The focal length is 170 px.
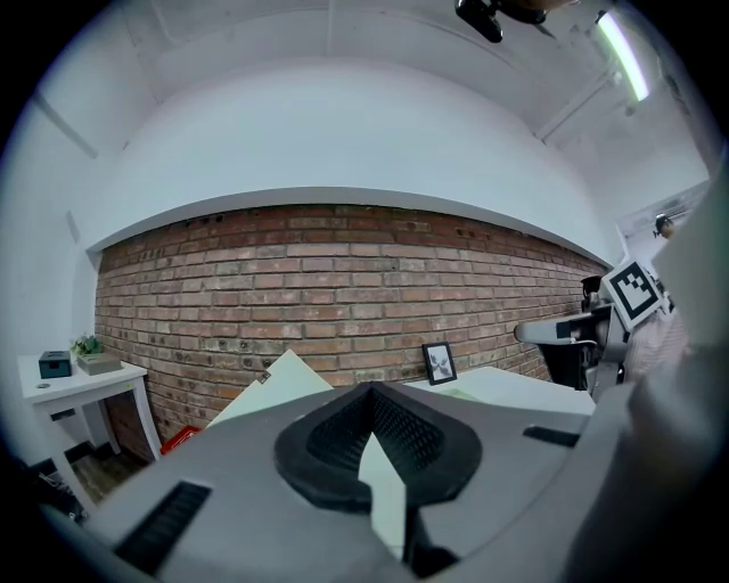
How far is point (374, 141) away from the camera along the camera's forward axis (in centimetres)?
56.0

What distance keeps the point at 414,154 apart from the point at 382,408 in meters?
0.826

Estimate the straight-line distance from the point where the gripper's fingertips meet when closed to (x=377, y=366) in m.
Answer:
0.522

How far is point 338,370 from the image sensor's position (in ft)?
1.859

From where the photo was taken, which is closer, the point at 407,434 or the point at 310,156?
the point at 407,434

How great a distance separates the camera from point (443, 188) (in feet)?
1.885

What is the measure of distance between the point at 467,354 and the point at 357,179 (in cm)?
80.5

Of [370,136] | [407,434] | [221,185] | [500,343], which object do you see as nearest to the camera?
[407,434]

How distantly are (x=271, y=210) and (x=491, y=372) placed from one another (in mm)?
1106

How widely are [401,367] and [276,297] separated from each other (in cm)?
51.9

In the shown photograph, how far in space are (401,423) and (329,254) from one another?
60.4 centimetres

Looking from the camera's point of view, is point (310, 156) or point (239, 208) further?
point (239, 208)

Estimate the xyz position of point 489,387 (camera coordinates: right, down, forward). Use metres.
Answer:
(0.400, 0.311, 0.452)

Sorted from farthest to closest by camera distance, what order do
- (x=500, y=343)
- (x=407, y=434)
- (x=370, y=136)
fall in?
(x=500, y=343) > (x=370, y=136) > (x=407, y=434)

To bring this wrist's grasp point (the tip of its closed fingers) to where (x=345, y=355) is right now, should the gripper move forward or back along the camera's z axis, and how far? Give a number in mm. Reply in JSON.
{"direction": "forward", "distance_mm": 467}

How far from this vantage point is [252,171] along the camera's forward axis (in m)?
0.471

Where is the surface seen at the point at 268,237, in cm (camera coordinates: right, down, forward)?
(-38.1, -21.5, 59.1)

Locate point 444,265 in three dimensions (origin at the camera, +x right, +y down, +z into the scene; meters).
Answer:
(0.327, -0.116, 0.686)

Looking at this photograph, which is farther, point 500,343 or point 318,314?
point 500,343

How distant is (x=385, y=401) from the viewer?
8.8cm

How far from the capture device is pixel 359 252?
63.7 cm

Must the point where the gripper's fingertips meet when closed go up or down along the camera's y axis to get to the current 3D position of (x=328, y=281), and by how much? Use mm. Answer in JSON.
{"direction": "up", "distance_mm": 94}

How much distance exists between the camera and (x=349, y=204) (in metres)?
0.657

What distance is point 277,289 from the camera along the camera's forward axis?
1.879 feet

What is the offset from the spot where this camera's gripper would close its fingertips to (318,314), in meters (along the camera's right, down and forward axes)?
(-0.179, 0.022, 0.473)

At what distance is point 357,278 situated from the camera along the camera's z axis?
0.622 m

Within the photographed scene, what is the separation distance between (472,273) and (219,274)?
41.64 inches
